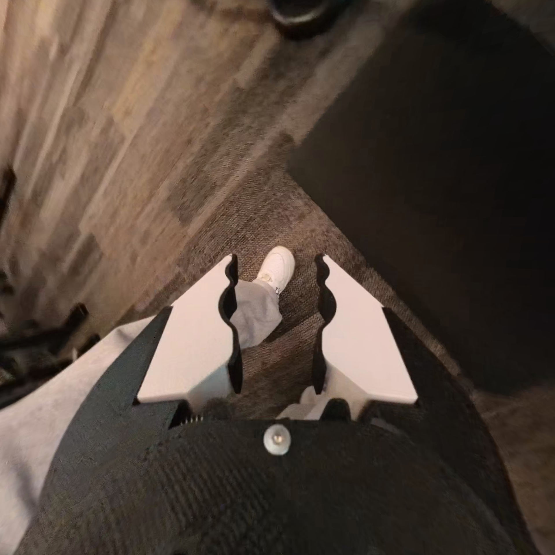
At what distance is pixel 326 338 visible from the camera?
0.257 feet

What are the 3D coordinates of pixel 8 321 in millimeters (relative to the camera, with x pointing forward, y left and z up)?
(1809, 2090, -338)

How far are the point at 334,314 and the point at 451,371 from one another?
685 mm

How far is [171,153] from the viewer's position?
35.22 inches

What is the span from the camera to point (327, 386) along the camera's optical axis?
73mm

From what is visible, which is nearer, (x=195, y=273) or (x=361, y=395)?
(x=361, y=395)

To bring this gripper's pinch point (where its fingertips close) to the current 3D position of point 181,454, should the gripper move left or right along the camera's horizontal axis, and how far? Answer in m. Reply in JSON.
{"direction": "left", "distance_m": 0.020}

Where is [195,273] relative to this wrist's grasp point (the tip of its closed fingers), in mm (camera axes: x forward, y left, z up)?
(767, 325, 0)

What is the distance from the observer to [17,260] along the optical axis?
1605 millimetres

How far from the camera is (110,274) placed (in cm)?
116.2

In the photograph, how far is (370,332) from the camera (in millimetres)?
80

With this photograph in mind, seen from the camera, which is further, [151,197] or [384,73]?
[151,197]

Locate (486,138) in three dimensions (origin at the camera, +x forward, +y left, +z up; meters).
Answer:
(0.505, -0.454, 0.301)

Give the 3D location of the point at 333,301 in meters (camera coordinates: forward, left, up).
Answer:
(0.095, -0.023, -0.010)

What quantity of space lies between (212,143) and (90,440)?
36.54 inches

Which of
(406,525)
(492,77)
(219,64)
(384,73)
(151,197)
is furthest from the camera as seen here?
(151,197)

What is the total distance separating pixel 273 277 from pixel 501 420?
65.8 centimetres

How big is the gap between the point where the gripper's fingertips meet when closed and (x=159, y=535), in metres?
0.129

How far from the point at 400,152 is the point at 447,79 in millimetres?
165

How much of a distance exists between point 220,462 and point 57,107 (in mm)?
1819

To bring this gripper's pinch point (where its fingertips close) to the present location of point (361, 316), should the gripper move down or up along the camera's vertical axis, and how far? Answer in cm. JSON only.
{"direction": "down", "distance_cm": 2.9}

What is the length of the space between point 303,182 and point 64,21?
143.2 centimetres

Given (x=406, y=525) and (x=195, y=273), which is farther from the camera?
(x=195, y=273)

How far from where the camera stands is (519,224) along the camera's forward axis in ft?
1.635

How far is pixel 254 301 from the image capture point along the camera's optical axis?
572 millimetres

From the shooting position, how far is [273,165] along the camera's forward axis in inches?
28.55

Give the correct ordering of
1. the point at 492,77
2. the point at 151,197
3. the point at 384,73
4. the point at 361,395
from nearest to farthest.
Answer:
the point at 361,395
the point at 492,77
the point at 384,73
the point at 151,197
